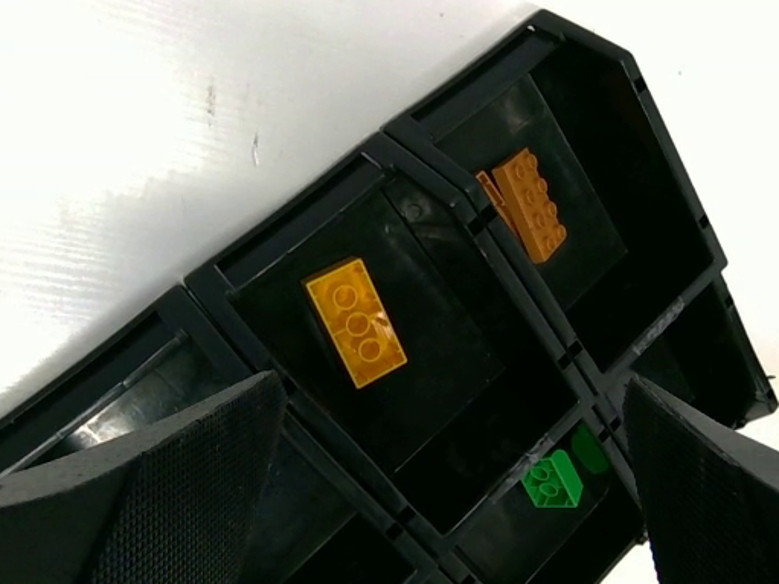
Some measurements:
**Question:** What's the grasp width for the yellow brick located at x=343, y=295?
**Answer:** The estimated width of the yellow brick located at x=343, y=295 is 3.1 cm.

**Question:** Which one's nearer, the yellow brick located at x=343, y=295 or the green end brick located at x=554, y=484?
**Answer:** Of the yellow brick located at x=343, y=295 and the green end brick located at x=554, y=484, the shallower in depth is the yellow brick.

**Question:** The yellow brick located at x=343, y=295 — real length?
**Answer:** A ruler laid along the yellow brick located at x=343, y=295 would read about 6.3 cm.

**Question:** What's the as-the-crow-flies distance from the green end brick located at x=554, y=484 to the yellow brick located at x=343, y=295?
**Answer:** Measured point to point, the green end brick located at x=554, y=484 and the yellow brick located at x=343, y=295 are 19.6 cm apart.

